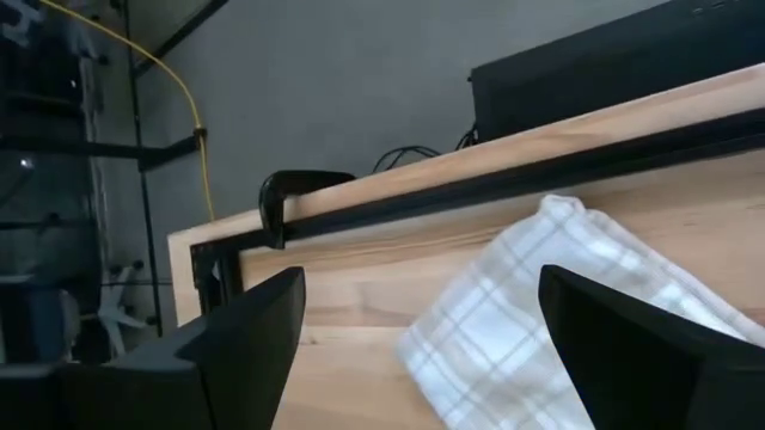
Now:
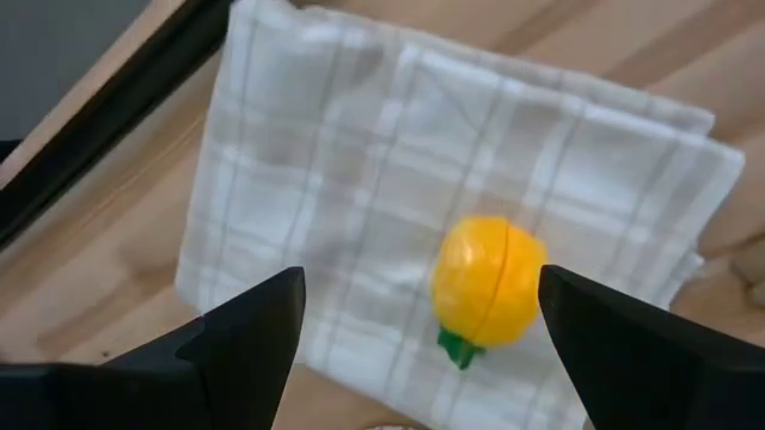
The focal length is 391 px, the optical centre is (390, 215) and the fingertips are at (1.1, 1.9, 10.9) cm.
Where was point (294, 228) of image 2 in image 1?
[509, 356]
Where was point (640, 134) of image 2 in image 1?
out of view
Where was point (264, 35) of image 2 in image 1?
[563, 236]
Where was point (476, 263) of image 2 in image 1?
out of view
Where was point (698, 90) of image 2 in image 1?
out of view
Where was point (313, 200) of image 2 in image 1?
[535, 346]
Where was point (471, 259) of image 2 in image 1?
out of view
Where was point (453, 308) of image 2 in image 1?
out of view
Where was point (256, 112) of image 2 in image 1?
[526, 274]
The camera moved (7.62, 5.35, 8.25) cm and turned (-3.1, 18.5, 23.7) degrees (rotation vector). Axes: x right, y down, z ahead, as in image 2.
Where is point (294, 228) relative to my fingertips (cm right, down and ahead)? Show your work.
Same point in image 1: (509, 356)
Lens distortion: small
With the camera's turn undone = (509, 356) rotated by (3.1, -18.5, -23.7) degrees = (420, 295)
Shift in x = 420 − 294 = 126 px
Pixels from centre = 420 − 390 = 30 px
Depth = (focal length × move right − pixels from centre × move ahead) / shift = (391 × 7.62 − 30 × 8.25) / 126 = (2979.42 − 247.5) / 126 = 2731.92 / 126 = 21.7 cm
Right of the camera = (x − centre x) × depth / focal length = (294 − 390) × 21.7 / 391 = -5.3 cm
Down from the camera = (y − centre y) × depth / focal length = (228 − 215) × 21.7 / 391 = 0.7 cm
From the fingertips = (right, down, depth) − fingertips = (-5.3, 0.7, 21.7) − (1.1, 1.9, 10.9) = (-6.4, -1.2, 10.8) cm
Between the fingers? no
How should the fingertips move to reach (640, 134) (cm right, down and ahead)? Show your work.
Same point in image 1: out of view, so can't triangulate
Estimated depth ≈ 16.5 cm
Right of the camera ≈ 10.7 cm
Down from the camera ≈ -3.5 cm
From the fingertips = (right, down, depth) − fingertips = (10.7, -3.5, 16.5) − (1.1, 1.9, 10.9) = (9.6, -5.4, 5.6) cm
Between the fingers? no
